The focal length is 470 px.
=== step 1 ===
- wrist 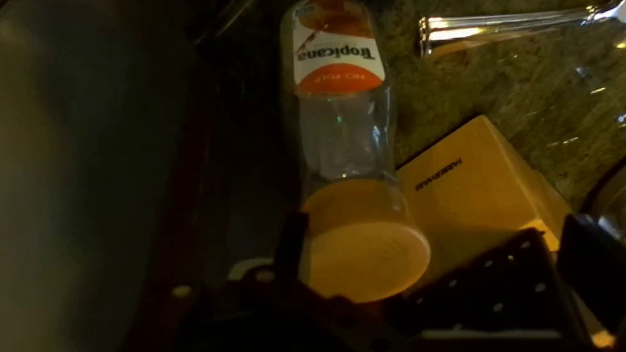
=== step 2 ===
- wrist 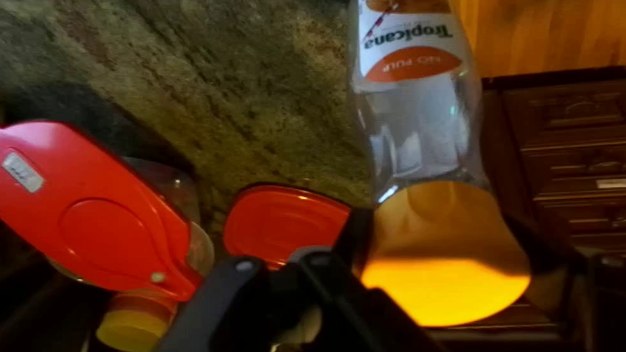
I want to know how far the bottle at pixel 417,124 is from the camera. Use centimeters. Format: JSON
{"value_cm": 16.5}

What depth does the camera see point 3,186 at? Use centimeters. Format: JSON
{"value_cm": 45.1}

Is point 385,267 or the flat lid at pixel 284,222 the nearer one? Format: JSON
{"value": "point 385,267"}

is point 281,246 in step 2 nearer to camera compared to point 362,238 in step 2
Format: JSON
{"value": false}

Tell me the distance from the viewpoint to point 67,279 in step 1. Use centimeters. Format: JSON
{"value_cm": 21.0}

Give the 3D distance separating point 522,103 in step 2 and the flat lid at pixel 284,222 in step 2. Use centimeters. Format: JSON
{"value_cm": 107.5}

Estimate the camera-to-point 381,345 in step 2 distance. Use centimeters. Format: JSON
{"value_cm": 8.4}

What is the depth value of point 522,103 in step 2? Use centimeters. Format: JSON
{"value_cm": 136.5}

